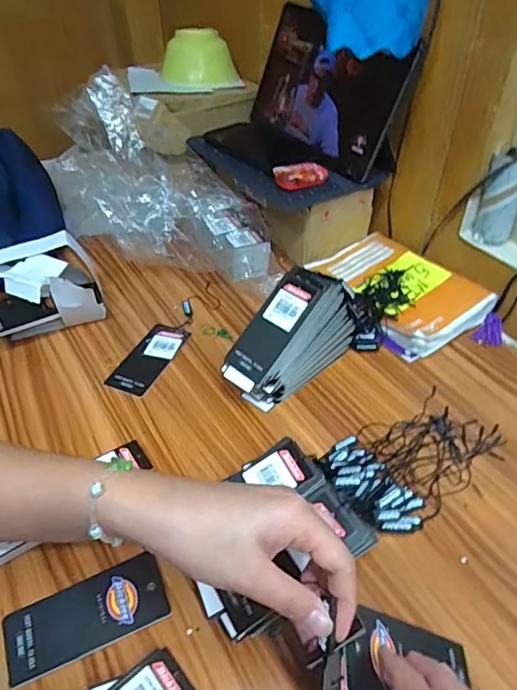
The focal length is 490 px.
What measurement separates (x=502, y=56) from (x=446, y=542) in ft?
1.542

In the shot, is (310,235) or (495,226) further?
(310,235)

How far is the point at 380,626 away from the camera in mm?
302

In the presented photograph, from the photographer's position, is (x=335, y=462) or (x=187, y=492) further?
(x=335, y=462)

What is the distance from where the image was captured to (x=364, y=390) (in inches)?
20.13

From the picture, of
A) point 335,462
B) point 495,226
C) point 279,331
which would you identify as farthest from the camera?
point 495,226

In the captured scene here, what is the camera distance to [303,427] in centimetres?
48.1

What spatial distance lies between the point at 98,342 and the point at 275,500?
1.210ft

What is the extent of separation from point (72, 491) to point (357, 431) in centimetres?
28.7

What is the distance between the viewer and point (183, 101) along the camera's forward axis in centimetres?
75.3

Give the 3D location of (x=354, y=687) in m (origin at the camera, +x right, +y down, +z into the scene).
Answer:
(0.053, 0.188, 0.266)

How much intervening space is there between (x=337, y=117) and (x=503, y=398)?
416 mm

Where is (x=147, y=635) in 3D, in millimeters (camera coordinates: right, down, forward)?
(-78, 202, 340)

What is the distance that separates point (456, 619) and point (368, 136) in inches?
21.04

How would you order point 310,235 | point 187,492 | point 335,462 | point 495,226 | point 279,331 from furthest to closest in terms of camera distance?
point 310,235, point 495,226, point 279,331, point 335,462, point 187,492

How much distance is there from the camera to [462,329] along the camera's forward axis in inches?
22.78

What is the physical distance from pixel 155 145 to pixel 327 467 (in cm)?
55.8

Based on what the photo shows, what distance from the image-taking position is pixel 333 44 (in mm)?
487

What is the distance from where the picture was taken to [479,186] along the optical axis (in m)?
0.569

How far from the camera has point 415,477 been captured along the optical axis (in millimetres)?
432

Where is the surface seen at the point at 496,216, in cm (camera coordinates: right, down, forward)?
(28.2, -15.2, 57.7)

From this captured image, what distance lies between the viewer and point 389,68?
57.6 cm
